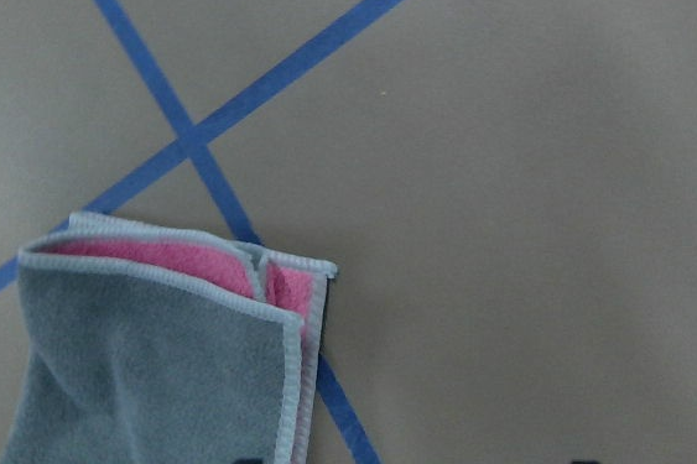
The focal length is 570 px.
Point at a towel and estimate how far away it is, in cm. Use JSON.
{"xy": [176, 337], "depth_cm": 23.6}
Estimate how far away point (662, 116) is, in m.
0.199
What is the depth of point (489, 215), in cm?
21.4
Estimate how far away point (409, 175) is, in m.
0.223
